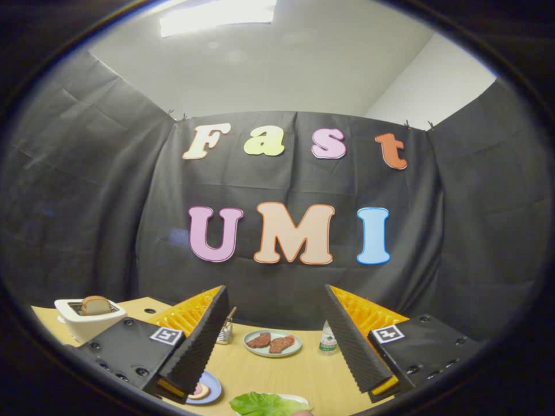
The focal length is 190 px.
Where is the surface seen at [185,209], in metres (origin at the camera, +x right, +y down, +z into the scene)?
(-0.534, 0.005, 1.017)

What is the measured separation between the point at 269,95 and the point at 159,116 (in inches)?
58.08

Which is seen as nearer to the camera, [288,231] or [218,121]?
[288,231]

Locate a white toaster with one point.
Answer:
(85, 320)

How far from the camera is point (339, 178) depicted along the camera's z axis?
3.193ft

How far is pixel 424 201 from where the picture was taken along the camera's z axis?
32.51 inches

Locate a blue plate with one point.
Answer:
(214,390)

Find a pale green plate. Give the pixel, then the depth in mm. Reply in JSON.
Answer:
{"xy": [272, 343], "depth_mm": 513}

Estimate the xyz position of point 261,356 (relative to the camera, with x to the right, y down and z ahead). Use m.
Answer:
(-0.058, 0.559, 0.436)

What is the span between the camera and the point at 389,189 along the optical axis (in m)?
0.91

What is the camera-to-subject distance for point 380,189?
0.92m

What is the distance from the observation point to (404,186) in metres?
0.90

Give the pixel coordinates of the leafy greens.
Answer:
(267, 404)

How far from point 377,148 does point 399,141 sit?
22.4 centimetres

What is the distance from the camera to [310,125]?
1.14 m

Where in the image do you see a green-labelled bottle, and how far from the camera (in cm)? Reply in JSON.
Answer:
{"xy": [328, 340], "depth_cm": 43.4}

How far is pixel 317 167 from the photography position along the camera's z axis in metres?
1.01

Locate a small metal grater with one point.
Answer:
[224, 333]

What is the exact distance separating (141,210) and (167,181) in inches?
11.44

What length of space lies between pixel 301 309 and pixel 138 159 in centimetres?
146.2

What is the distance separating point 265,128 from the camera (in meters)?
1.17

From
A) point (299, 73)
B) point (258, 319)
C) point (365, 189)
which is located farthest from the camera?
point (299, 73)

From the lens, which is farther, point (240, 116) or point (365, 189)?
point (240, 116)
